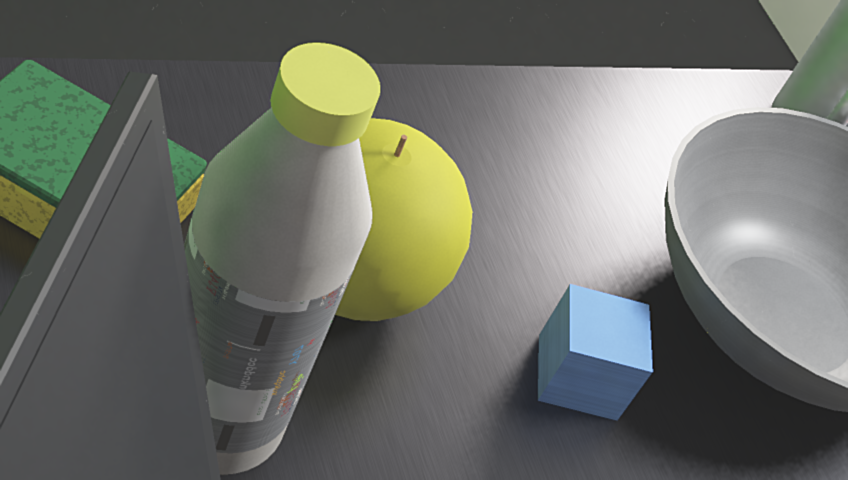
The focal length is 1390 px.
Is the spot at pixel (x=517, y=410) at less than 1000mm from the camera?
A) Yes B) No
A)
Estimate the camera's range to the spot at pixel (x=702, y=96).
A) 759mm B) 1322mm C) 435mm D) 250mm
A)
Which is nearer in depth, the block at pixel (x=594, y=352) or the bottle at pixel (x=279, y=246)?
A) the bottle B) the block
A)
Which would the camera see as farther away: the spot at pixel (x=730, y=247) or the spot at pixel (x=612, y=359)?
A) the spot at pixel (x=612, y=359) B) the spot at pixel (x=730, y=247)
B)
